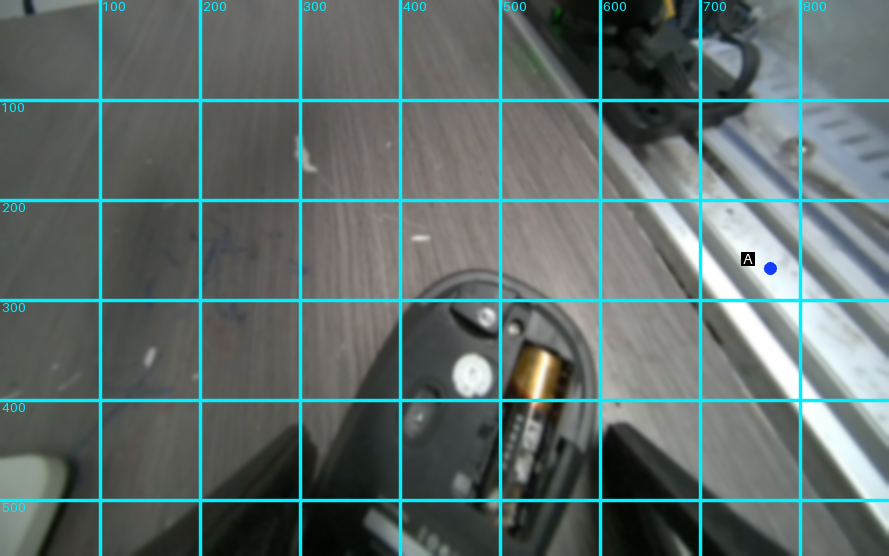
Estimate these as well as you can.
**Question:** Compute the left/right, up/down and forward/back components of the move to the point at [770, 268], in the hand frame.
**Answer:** Right 12.6 cm, then up 3.1 cm, then forward 4.8 cm.

